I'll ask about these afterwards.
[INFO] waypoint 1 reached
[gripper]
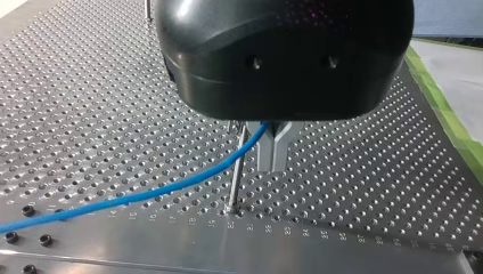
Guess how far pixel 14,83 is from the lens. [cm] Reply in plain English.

From where the picture was taken, pixel 14,83 is about 49.4 cm away.

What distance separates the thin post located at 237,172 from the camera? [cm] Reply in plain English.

The z-distance from the camera to the thin post located at 237,172 is 34.1 cm.

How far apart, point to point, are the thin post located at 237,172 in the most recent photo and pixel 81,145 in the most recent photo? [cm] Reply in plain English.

From the thin post located at 237,172 in the most recent photo to pixel 81,145 in the most recent photo it is 20.7 cm.

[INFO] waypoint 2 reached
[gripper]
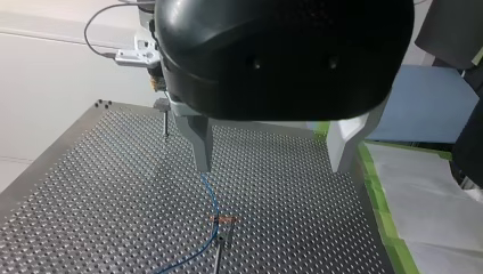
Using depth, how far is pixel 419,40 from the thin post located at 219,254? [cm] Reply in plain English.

The estimated distance from the thin post located at 219,254 to pixel 419,40 is 142.7 cm.

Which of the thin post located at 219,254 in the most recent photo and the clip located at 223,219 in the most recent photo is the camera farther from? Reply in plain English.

Seen from the camera, of the thin post located at 219,254 in the most recent photo and the clip located at 223,219 in the most recent photo the further one is the clip.

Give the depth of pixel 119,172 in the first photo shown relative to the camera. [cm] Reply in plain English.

The z-distance from the camera to pixel 119,172 in the first photo shown is 39.5 cm.

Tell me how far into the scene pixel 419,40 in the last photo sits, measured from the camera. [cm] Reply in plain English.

Relative to the camera, pixel 419,40 in the last photo sits at a depth of 155.0 cm.

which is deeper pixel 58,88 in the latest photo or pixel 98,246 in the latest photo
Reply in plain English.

Looking at pixel 58,88 in the latest photo and pixel 98,246 in the latest photo, the one further back is pixel 58,88 in the latest photo.

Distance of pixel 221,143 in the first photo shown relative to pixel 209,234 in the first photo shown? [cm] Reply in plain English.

distance from pixel 209,234 in the first photo shown to pixel 221,143 in the first photo shown is roughly 14.5 cm

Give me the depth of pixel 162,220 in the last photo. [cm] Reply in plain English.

From where the picture was taken, pixel 162,220 in the last photo is about 69.1 cm away.

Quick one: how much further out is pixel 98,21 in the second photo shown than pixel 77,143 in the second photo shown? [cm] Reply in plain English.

The extra depth of pixel 98,21 in the second photo shown over pixel 77,143 in the second photo shown is 77.8 cm.

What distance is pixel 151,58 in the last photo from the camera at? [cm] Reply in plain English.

The range from the camera to pixel 151,58 in the last photo is 71.2 cm.

